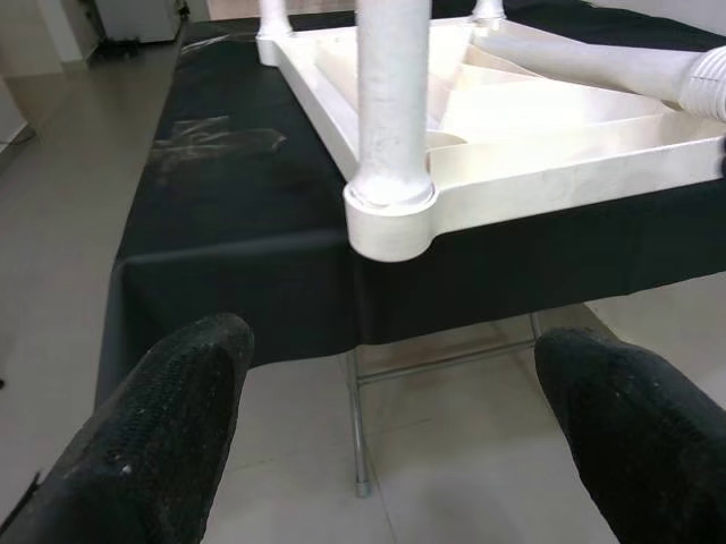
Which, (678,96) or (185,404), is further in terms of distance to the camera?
(678,96)

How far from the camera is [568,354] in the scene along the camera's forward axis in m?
0.09

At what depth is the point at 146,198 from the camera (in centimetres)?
35.1

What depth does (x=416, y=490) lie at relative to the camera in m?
0.82

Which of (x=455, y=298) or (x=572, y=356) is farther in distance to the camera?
(x=455, y=298)

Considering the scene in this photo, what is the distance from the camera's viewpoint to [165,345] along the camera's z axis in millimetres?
81

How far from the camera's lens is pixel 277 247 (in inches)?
11.58

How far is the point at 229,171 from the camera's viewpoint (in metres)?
0.38

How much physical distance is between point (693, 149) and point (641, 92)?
3.62 inches

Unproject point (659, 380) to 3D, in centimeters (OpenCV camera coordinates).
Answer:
(4.5, 1.7, 7.0)

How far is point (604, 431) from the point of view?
0.08m

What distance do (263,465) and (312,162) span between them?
2.232ft

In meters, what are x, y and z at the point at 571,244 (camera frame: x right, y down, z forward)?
(0.140, -0.019, 0.317)

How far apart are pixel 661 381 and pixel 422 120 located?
180 millimetres

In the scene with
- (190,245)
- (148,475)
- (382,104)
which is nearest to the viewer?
(148,475)

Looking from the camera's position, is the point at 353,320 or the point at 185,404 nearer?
the point at 185,404

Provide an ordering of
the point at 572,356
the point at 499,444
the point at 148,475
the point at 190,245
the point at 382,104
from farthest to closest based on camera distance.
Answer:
the point at 499,444
the point at 190,245
the point at 382,104
the point at 572,356
the point at 148,475

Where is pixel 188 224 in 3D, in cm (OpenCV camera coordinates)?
(-12.2, -3.2, 31.8)

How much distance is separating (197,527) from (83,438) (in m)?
0.02

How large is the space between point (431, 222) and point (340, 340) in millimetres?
117

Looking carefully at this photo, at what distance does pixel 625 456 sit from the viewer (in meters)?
0.07

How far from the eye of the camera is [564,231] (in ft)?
1.01

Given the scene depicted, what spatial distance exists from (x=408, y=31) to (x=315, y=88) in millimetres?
271
